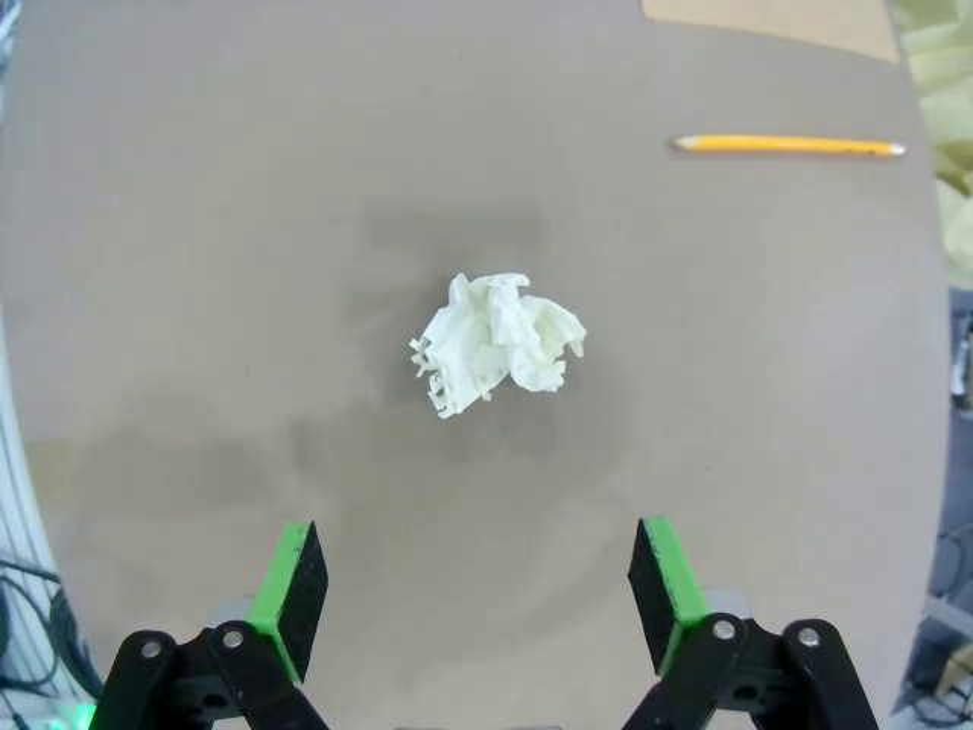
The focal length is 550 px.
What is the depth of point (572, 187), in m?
0.249
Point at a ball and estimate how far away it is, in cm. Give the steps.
Position in the image: (494, 342)
Endpoints: (412, 355), (574, 316)
Apparent span = sqrt((574 - 412)^2 + (355 - 316)^2) = 167 px
Actual span ≈ 7.3 cm
Depth = focal length * actual span / apparent span = 550 * 7.3 / 167 = 24.0 cm
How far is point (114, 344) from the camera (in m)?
0.233
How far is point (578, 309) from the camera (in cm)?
25.6
